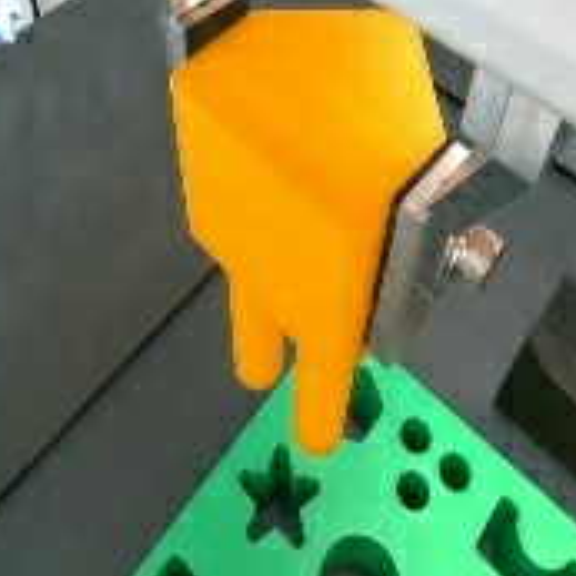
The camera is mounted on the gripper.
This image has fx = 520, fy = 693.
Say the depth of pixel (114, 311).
From the viewpoint of this photo, pixel (114, 311) is 481 mm away.
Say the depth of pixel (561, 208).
From the viewpoint of this photo, pixel (561, 208) is 546 mm away.
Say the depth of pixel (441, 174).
From the viewpoint of this photo, pixel (441, 174) is 114 mm away.
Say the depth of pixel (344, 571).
From the viewpoint of this photo, pixel (344, 571) is 373 mm away.
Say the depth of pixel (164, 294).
From the viewpoint of this photo, pixel (164, 294) is 486 mm away.
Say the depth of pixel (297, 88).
From the viewpoint of this photo, pixel (297, 88) is 132 mm away.
